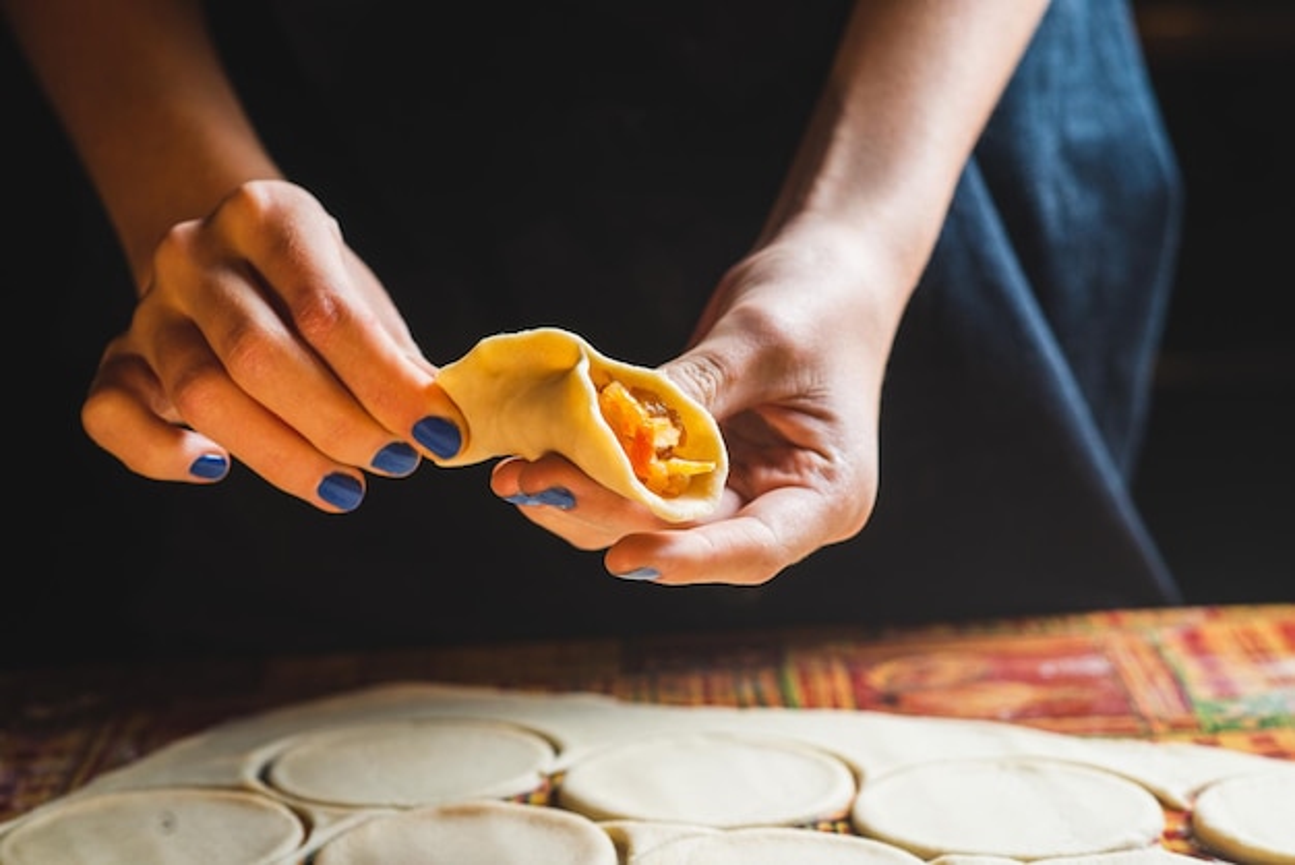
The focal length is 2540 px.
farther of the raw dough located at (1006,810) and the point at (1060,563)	The point at (1060,563)
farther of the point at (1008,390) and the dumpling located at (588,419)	The point at (1008,390)
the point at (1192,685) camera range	29.1 inches
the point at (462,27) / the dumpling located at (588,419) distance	8.5 inches
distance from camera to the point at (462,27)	30.5 inches
